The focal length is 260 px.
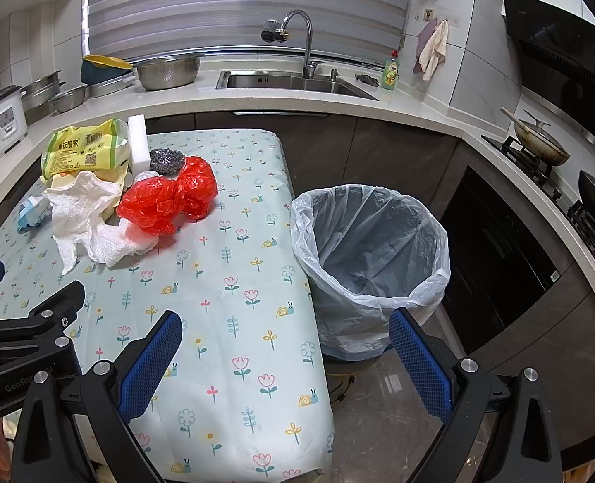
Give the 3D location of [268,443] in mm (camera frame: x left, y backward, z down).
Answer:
(23, -171, 176)

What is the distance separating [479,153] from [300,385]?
3.413 ft

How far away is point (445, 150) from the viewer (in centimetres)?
90.7

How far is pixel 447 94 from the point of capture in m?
0.867

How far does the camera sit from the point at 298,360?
23.2cm

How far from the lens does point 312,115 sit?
0.713 meters

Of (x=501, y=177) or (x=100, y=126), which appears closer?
(x=100, y=126)

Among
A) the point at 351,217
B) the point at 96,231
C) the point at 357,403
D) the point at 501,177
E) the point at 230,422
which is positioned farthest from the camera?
the point at 357,403

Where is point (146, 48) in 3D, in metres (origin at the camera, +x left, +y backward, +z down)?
(0.714, -0.809, -0.938)

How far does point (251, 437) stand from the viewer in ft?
0.569

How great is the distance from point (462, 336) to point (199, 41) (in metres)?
1.849

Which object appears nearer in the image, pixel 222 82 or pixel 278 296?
pixel 278 296

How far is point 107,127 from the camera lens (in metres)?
0.297

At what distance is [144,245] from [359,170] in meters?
0.802

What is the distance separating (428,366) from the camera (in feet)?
0.242

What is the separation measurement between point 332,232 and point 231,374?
349 mm

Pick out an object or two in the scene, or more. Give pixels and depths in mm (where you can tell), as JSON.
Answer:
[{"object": "red bag", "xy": [169, 200], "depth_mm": 281}, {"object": "pan", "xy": [541, 146]}, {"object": "bin", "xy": [372, 258], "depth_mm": 548}]

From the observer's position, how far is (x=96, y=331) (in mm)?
210
